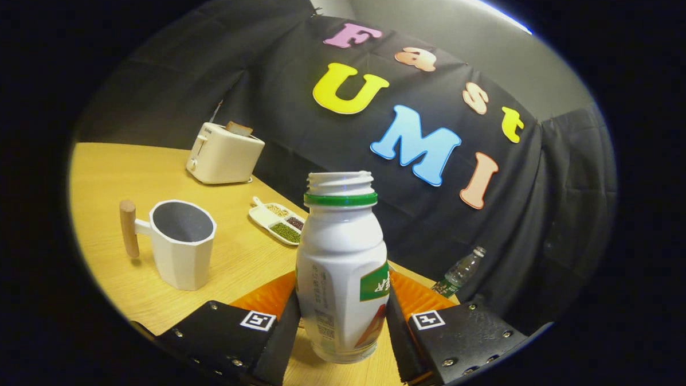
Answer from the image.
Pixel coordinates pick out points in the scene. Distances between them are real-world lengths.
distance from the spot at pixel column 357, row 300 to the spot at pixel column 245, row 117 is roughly 965 mm
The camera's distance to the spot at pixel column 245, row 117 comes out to 760 mm.
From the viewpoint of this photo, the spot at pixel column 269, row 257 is 279 mm away.
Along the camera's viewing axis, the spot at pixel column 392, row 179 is 727 mm out.
